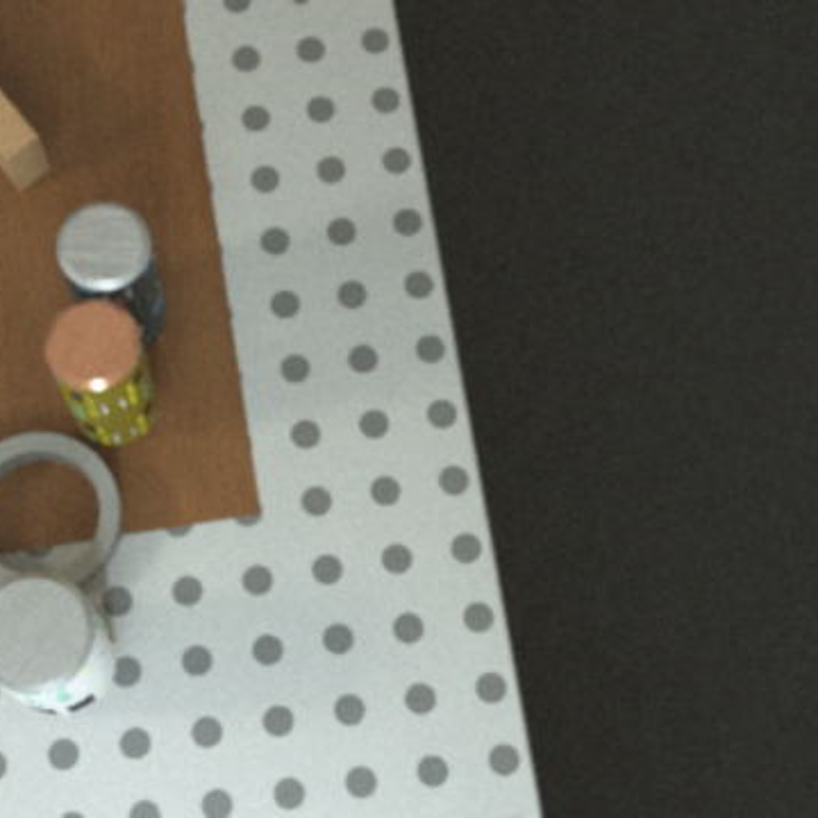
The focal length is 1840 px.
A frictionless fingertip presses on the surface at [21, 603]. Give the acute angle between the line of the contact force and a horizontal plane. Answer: 90°
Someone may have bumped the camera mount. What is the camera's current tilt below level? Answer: 75°
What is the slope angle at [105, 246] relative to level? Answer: 0°
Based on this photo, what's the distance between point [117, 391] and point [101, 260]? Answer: 0.07 metres
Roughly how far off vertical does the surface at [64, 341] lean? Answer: 89°
